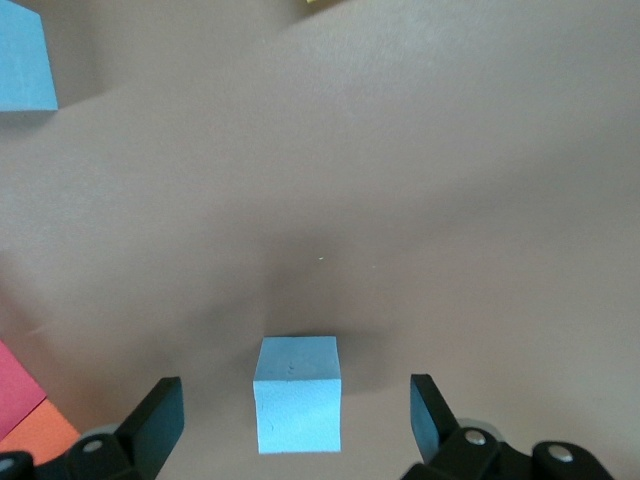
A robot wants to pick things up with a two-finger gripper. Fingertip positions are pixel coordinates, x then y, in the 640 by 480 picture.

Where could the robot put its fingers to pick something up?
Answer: [[247, 391], [351, 389]]

